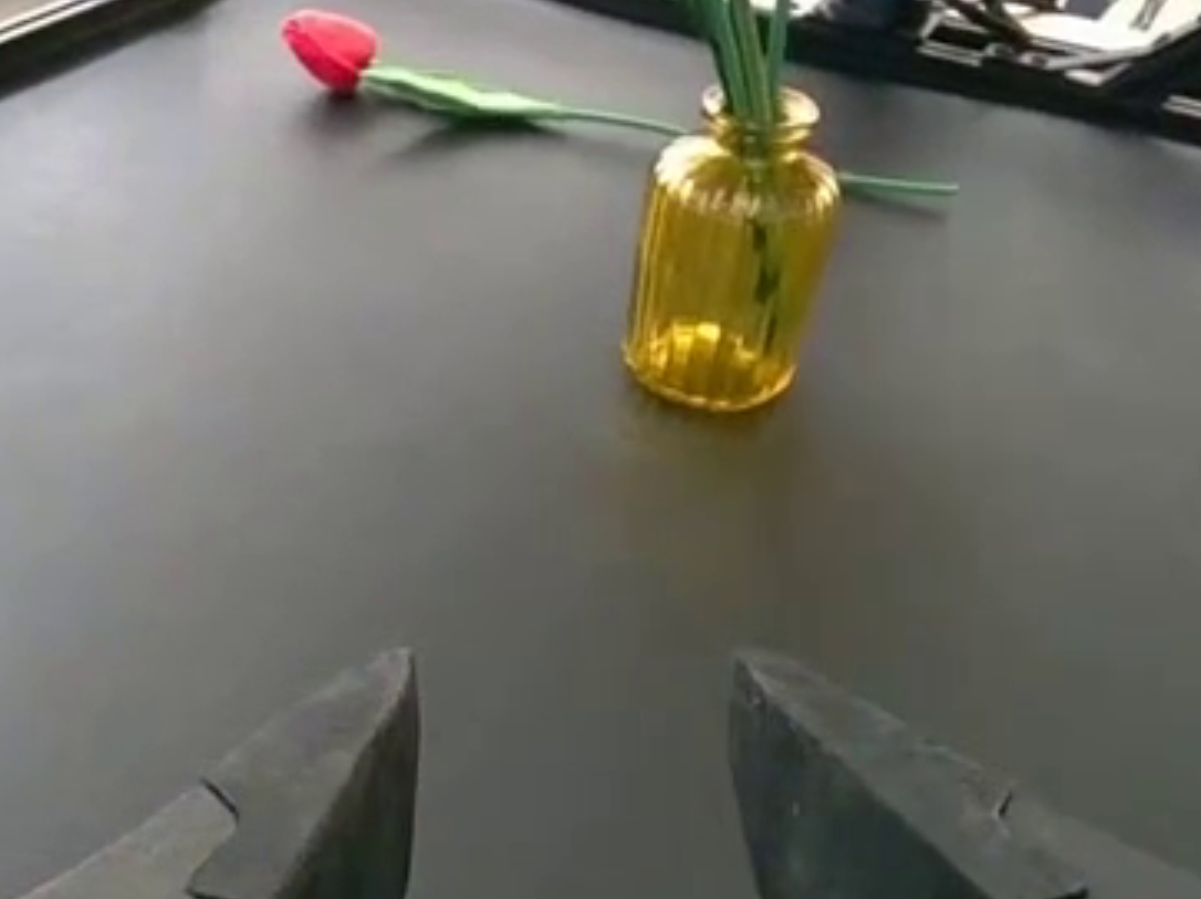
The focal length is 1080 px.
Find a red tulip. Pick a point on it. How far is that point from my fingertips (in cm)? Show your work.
Where the fingertips would meet: at (587, 708), depth ≈ 11.0 cm
Red tulip: at (330, 48), depth ≈ 53.3 cm
Ahead = object depth - fingertip depth = 53.3 - 11.0 = 42.3 cm
Right of the fingertips ≈ -8.9 cm
Down from the fingertips ≈ -25.4 cm
Total distance = sqrt(ahead^2 + right^2 + down^2) = sqrt(42.3^2 + (-8.9)^2 + (-25.4)^2) = 50.1 cm
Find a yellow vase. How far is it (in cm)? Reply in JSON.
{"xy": [734, 257], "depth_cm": 33.3}
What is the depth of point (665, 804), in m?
0.260
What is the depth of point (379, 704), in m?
0.089
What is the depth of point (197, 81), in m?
0.559
